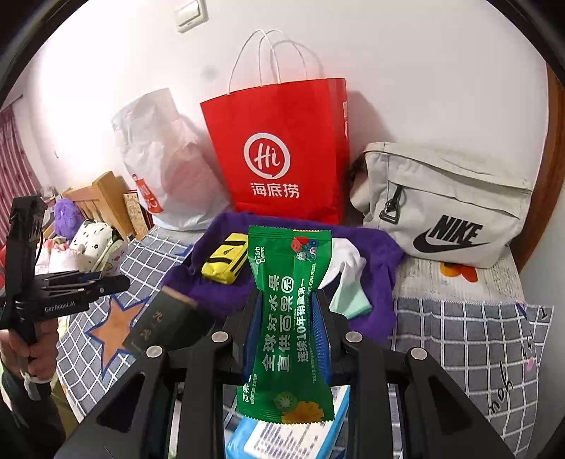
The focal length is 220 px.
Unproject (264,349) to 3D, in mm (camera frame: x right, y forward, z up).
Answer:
(-11, 99, -54)

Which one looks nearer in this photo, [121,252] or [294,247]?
[294,247]

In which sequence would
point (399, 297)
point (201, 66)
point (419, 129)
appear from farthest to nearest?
point (201, 66), point (419, 129), point (399, 297)

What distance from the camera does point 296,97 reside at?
0.846ft

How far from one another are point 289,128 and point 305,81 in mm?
78

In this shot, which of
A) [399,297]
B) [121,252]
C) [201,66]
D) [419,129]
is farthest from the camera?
[201,66]

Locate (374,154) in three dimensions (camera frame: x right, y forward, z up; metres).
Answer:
(0.133, 0.294, 0.131)

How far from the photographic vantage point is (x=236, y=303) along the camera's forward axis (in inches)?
12.28

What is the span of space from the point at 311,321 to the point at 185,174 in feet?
1.291

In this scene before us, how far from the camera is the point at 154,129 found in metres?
0.303

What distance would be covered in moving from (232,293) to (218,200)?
222 millimetres

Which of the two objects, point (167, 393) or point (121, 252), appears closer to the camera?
point (167, 393)

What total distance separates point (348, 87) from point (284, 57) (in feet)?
0.446

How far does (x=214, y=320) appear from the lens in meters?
0.297

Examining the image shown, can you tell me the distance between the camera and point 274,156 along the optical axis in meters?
0.334

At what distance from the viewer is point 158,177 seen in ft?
1.145

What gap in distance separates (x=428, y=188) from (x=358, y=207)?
5.13 inches

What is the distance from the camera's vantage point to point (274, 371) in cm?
9.1

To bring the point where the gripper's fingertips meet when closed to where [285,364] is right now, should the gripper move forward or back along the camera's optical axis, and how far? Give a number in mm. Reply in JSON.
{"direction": "back", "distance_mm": 36}

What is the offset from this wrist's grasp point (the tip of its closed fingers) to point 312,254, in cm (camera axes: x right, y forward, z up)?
(1.4, 0.1, 2.8)

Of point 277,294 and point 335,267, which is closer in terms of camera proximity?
point 277,294

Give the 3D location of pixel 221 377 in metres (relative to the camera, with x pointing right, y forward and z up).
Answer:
(-0.022, 0.061, -0.047)

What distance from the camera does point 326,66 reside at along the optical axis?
0.968 feet

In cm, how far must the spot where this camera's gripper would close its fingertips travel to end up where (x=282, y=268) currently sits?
2.0

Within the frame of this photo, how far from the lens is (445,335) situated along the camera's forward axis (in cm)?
22.3

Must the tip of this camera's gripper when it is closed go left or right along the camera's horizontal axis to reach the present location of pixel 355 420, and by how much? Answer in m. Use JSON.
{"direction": "right", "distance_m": 0.017}

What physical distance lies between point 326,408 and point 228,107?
1.267 ft
